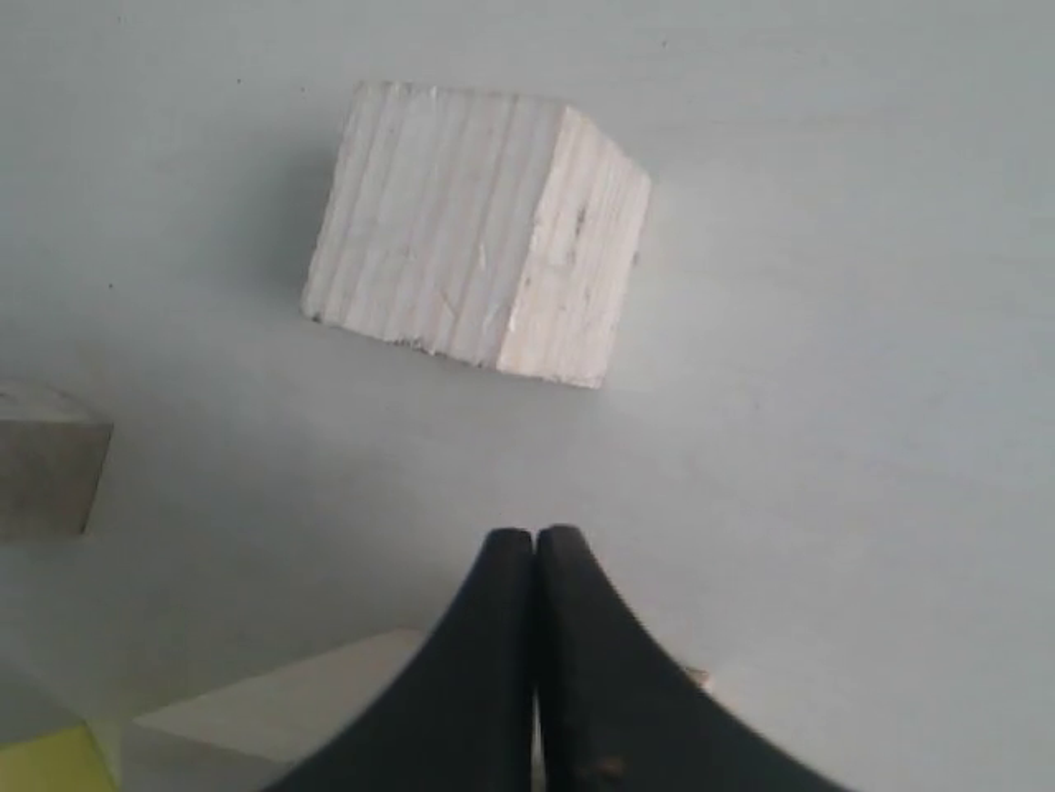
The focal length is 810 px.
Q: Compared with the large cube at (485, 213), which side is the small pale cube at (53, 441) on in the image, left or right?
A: Left.
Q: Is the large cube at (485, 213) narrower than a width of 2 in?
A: No.
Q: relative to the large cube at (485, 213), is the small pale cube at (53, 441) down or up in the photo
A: Down.
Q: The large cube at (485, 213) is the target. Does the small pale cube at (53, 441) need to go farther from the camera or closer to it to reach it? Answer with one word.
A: Closer.
